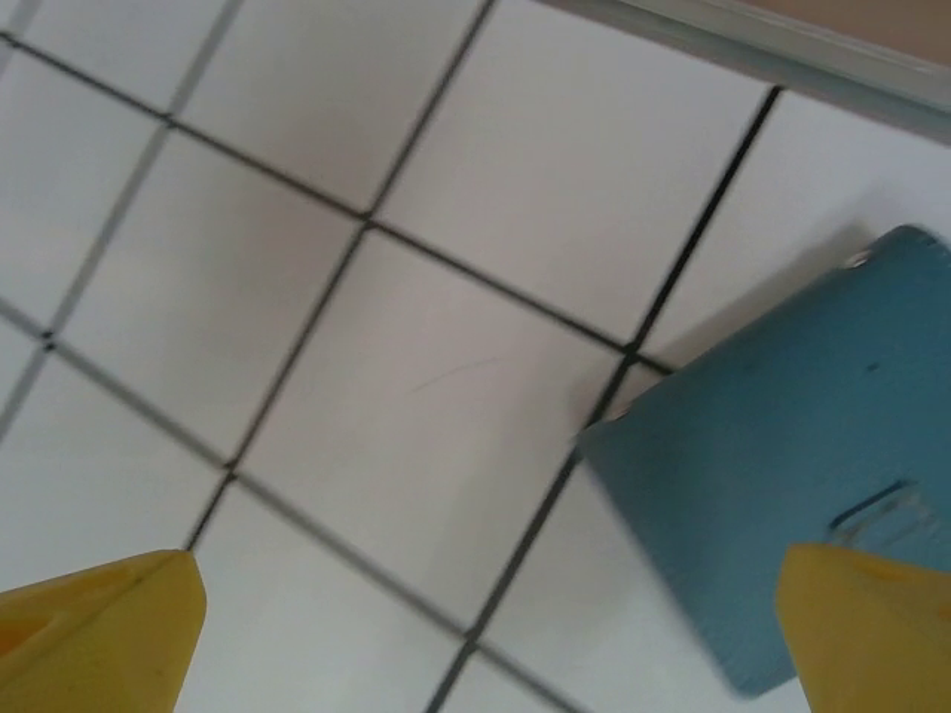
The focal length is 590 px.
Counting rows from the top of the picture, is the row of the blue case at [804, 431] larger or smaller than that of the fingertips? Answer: smaller
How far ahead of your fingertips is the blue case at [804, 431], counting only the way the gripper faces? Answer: 5.7 centimetres
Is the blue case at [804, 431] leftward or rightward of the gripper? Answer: right
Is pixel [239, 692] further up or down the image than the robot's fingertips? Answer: down
